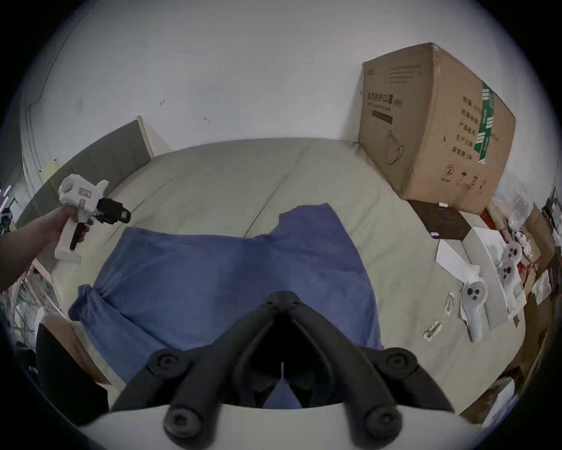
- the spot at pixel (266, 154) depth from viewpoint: 694mm.
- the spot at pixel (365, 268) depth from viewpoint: 276mm.
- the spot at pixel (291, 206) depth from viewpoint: 412mm.
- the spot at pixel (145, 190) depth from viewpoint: 574mm.
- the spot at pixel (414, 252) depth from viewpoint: 288mm.
